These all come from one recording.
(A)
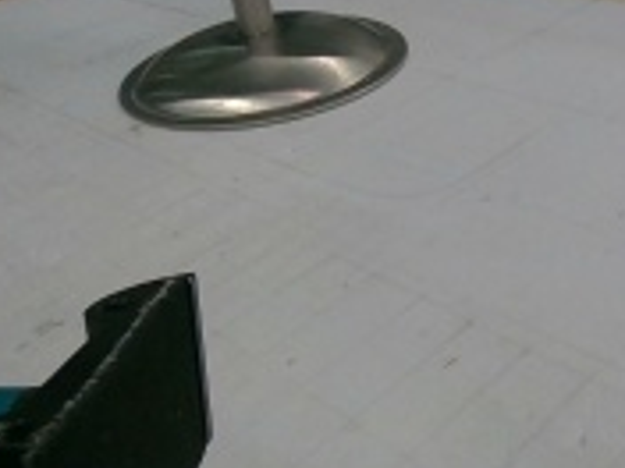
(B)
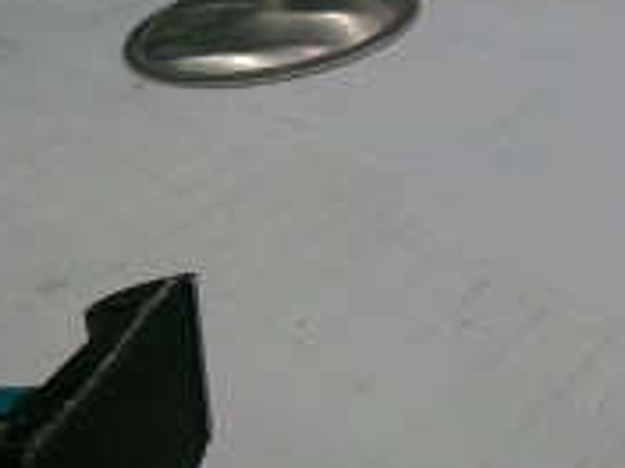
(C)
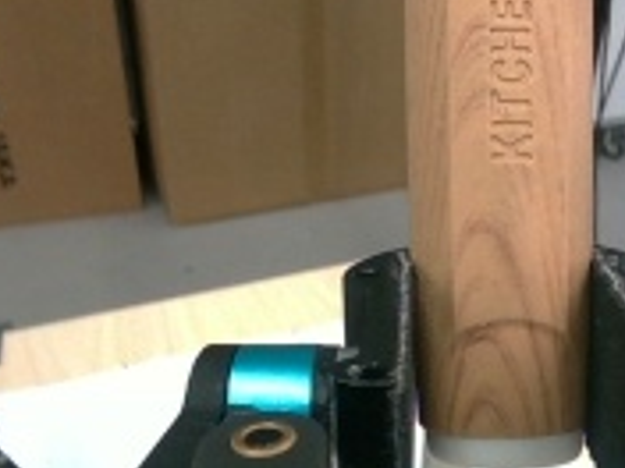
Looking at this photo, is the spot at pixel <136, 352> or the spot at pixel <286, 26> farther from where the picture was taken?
spot at pixel <286, 26>
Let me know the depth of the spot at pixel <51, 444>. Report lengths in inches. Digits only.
20.2
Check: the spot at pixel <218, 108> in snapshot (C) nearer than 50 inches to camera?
No
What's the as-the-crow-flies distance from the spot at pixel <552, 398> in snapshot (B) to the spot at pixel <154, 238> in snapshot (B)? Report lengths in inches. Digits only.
5.6
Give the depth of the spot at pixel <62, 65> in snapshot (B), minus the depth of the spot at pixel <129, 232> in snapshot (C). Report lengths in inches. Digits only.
-62.8
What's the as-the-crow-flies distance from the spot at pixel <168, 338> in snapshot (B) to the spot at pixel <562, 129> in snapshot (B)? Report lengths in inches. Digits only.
8.3
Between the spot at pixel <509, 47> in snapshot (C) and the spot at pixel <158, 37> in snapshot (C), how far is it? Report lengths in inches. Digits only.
69.8
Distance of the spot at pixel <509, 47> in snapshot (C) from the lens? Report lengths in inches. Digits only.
3.3
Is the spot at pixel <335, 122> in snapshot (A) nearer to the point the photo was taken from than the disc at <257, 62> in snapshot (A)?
Yes
